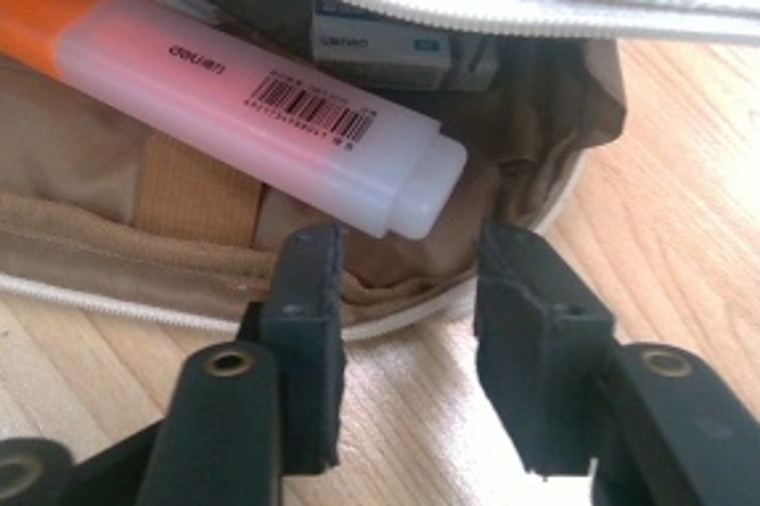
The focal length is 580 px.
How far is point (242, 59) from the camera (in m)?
0.102
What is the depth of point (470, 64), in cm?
12.8
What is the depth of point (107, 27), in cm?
11.6
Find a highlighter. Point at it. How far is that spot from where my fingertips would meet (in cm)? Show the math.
Where the fingertips would meet: pixel (404, 268), depth ≈ 11.2 cm
Highlighter: pixel (324, 139), depth ≈ 9.5 cm
Ahead = object depth − fingertip depth = 9.5 − 11.2 = -1.7 cm
Right of the fingertips ≈ -1.5 cm
Down from the fingertips ≈ -2.2 cm
Straight-line distance = √(ahead² + right² + down²) = √((-1.7)² + (-1.5)² + (-2.2)²) = 3.2 cm
